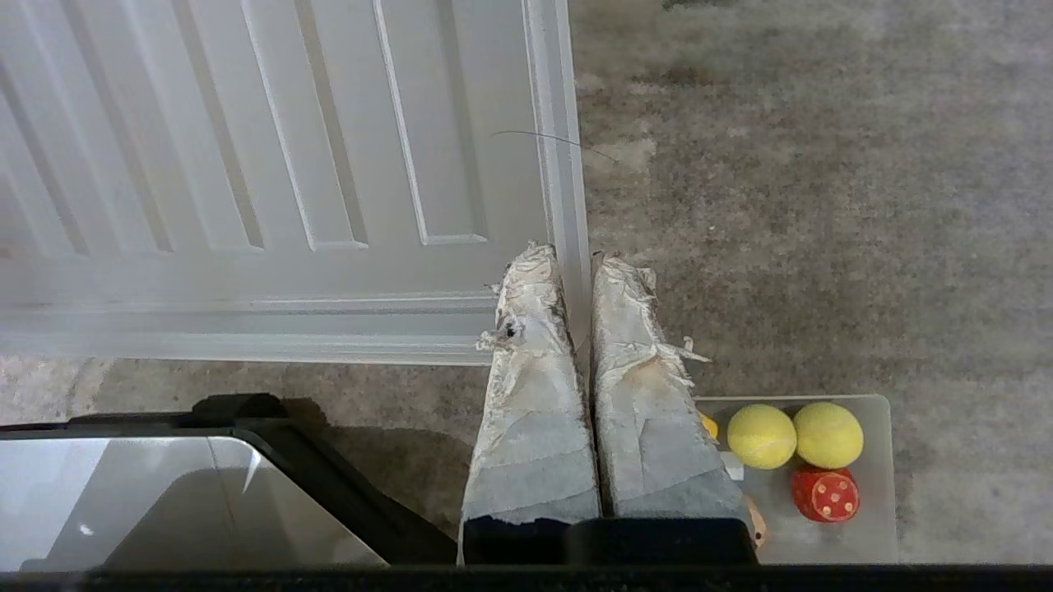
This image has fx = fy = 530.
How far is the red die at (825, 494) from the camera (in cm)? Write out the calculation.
Actual size ≈ 5.3 cm
Opposite edges: (825, 469), (825, 522)
Apparent size = 522 - 469 = 53 px
Depth = focal length * actual size / apparent size = 530 * 5.3 / 53 = 53.0 cm
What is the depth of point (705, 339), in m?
0.60
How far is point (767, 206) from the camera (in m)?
0.61
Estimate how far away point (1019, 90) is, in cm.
60.3
